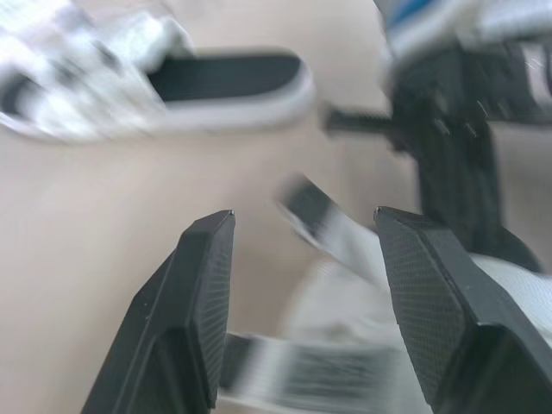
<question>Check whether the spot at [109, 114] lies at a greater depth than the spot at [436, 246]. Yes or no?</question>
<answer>yes</answer>
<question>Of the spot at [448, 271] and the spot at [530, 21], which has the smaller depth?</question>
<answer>the spot at [448, 271]</answer>
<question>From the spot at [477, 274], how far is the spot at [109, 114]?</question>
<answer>roughly 24.5 cm</answer>
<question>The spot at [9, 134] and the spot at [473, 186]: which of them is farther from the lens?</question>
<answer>the spot at [9, 134]</answer>
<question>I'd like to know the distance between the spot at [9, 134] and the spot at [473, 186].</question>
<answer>roughly 31.7 cm</answer>
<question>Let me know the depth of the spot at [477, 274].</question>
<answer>roughly 6.4 cm</answer>
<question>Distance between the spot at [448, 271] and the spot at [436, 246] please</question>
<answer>roughly 0.7 cm</answer>
